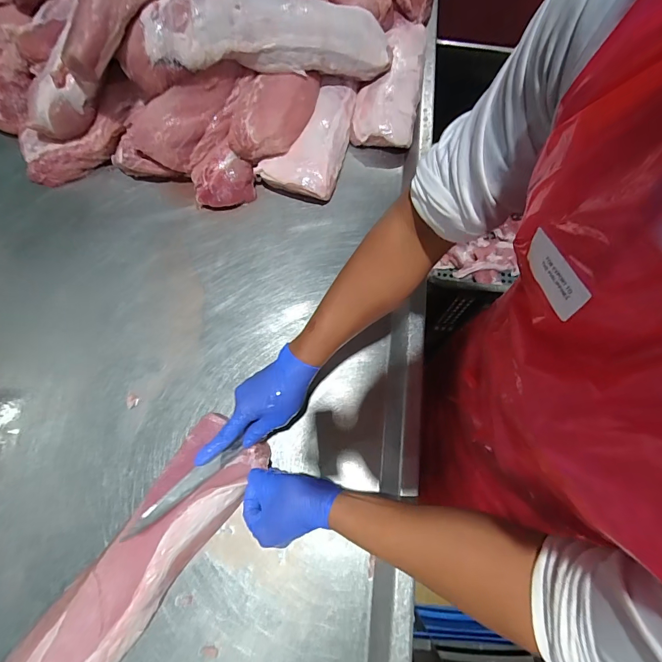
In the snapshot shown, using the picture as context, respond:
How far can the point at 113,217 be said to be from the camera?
690mm

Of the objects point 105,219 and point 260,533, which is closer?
point 260,533

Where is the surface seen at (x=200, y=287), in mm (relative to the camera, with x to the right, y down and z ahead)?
(-222, -75, 643)

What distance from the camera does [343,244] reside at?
26.28 inches

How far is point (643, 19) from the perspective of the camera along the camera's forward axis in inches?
6.40

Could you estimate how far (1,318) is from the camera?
0.628 m

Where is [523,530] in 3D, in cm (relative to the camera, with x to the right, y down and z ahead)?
(17.2, 17.8, 33.6)

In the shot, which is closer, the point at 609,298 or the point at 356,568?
the point at 609,298

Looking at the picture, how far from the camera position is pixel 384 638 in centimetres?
46.2

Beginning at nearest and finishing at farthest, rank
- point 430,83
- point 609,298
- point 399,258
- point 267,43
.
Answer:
point 609,298 < point 399,258 < point 267,43 < point 430,83

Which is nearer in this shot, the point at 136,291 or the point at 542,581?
the point at 542,581

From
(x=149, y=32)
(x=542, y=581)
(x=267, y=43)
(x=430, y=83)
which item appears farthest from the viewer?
(x=430, y=83)

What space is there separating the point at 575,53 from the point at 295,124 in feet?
1.806

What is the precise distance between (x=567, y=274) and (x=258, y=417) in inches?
14.86

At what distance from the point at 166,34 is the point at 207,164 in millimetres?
186

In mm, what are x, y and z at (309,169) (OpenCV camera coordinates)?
(-38, -288, 660)

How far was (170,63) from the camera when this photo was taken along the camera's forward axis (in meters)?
0.577

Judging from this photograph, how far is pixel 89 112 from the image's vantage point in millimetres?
649

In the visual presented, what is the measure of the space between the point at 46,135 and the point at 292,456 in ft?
2.262

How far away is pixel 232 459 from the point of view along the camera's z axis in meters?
0.499

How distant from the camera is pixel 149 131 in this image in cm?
62.4

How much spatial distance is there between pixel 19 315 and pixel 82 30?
1.459ft

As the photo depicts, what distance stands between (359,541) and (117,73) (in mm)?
810
